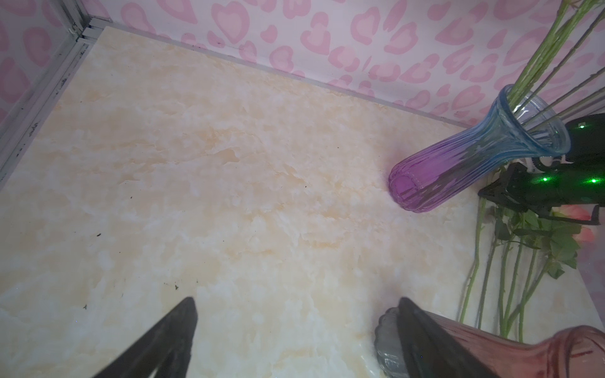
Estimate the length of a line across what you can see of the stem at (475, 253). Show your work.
Physical size ≈ 25.2 cm
Edges: (465, 311), (485, 198)
Size in the image = √((485 - 465)² + (311 - 198)²) = 115 px
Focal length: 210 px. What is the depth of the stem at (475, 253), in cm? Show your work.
Depth = focal length · physical size / size in the image = 210 · 25.2 / 115 = 46.0 cm
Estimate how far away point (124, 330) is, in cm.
25.2
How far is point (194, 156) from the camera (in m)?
0.356
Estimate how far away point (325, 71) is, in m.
0.511
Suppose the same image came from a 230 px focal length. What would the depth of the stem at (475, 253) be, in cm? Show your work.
Depth = focal length · physical size / size in the image = 230 · 25.2 / 115 = 50.4 cm
